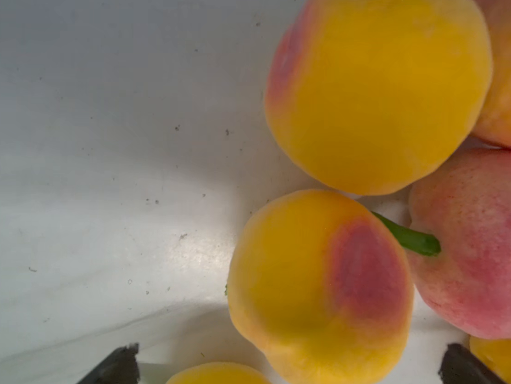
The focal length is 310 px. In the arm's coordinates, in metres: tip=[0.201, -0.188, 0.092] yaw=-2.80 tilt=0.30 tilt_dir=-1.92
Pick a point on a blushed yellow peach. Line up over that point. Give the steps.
Blushed yellow peach: pixel (316, 293)
Spot straight below the gripper: (273, 327)
Error right in the picture ≈ 0.015 m
Error up in the picture ≈ 0.012 m
Picture right, in the arm's axes = (cos(yaw), sin(yaw)) = (cos(-2.80), sin(-2.80)) = (-0.942, -0.335)
Picture up, in the arm's axes = (-sin(yaw), cos(yaw)) = (0.335, -0.942)
Move = error right × picture right + error up × picture up = 0.015 × (-0.942, -0.335) + 0.012 × (0.335, -0.942) = (-0.010, -0.016) m
Goal = tip + move = (0.201, -0.188) + (-0.010, -0.016) = (0.191, -0.204) m
Distance to move = √((-0.010)² + (-0.016)²) = 0.019 m
Already lined up (within 0.02 m)? 0.019 < 0.02, so yes
